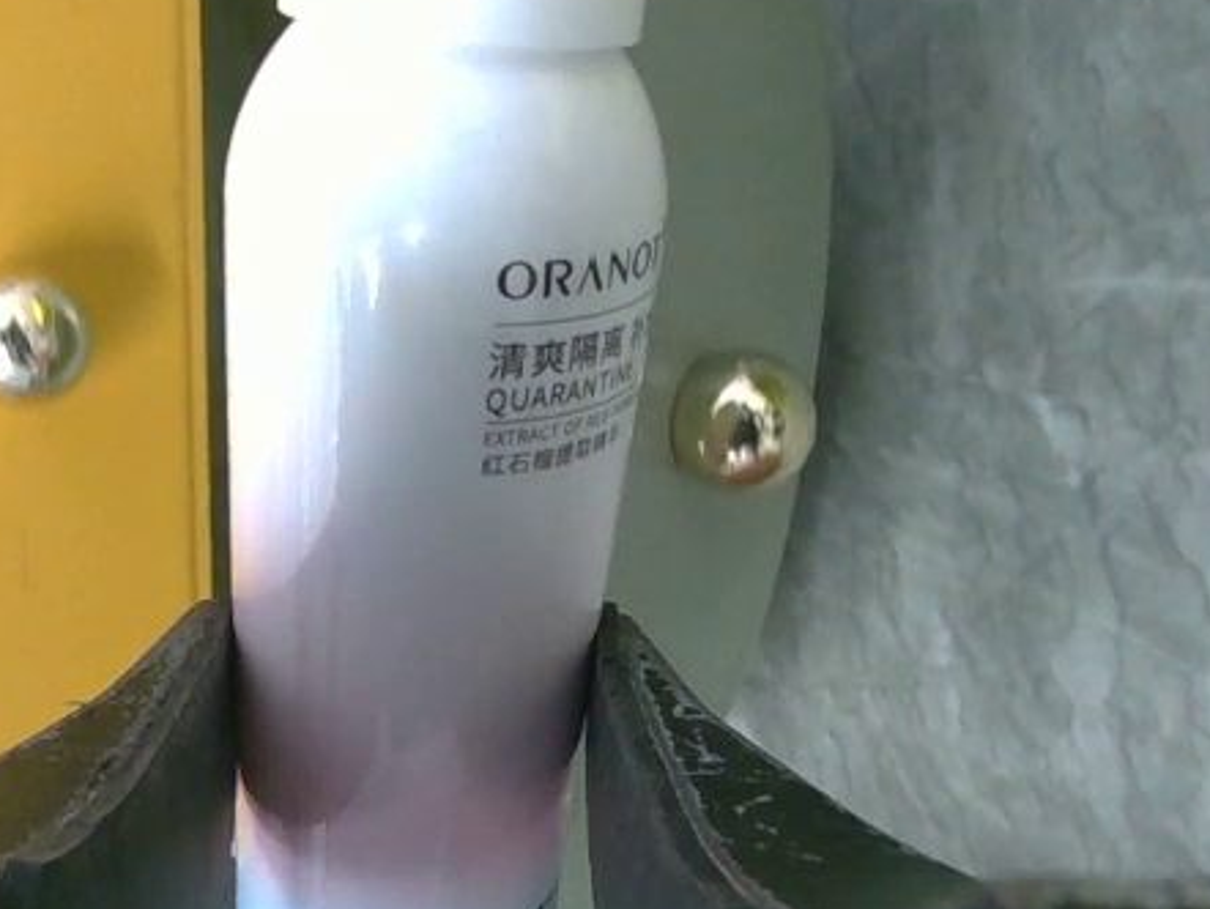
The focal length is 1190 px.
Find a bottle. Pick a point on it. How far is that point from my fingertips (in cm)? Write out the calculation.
Where the fingertips would meet: at (427, 631), depth ≈ 14.9 cm
Bottle: at (442, 184), depth ≈ 10.3 cm
Forward = object depth − fingertip depth = 10.3 − 14.9 = -4.6 cm
Right of the fingertips ≈ 0.3 cm
Down from the fingertips ≈ -4.4 cm
Distance = √(forward² + right² + down²) = √((-4.6)² + 0.3² + (-4.4)²) = 6.4 cm
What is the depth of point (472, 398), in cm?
11.1
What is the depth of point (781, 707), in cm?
26.0
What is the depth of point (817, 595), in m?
0.25
